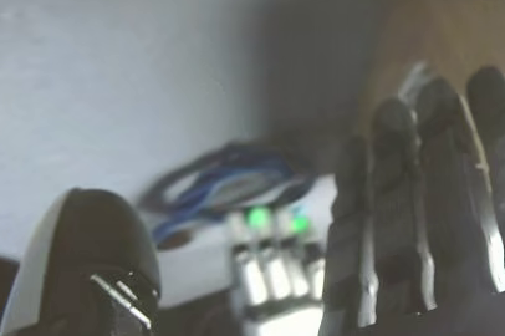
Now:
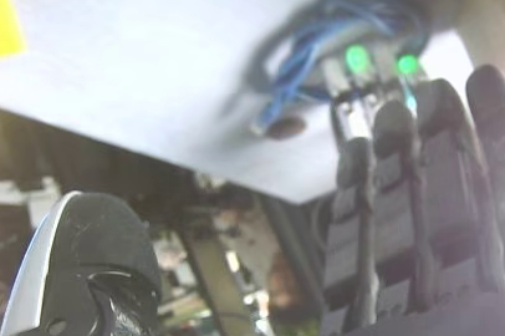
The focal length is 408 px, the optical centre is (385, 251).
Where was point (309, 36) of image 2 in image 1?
[212, 176]
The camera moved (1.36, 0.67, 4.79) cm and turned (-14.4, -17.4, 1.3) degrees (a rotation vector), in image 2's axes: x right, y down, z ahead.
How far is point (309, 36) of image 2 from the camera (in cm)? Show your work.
Match in image 1: (212, 176)
Lens distortion: small
Without the rotation = (212, 176) rotated by (14.4, 17.4, -1.3) degrees = (335, 75)
Shift in y = 75 - 36 = 39 px
Pixels from centre = 75 - 251 = -176 px
Depth = (focal length · move down - pixels from centre · move ahead) / shift = (408 · 0.67 - (-176) · 4.79) / 39 = (273.36 - (-843.04)) / 39 = 1116.4 / 39 = 28.6 cm
